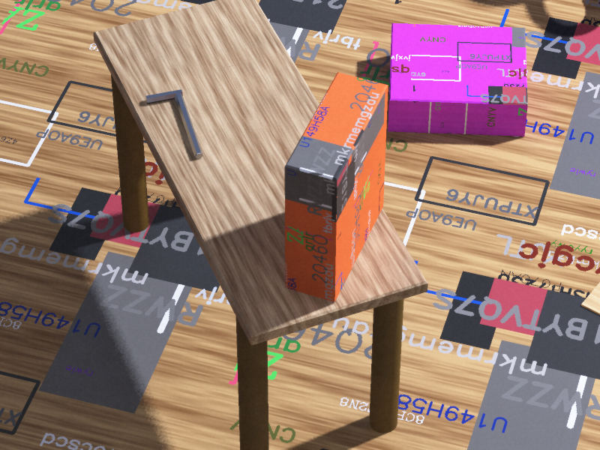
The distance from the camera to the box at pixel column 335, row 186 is 97 cm.
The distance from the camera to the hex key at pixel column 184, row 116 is 111 cm.
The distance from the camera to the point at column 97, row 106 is 132 cm.
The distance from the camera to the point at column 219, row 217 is 107 cm.
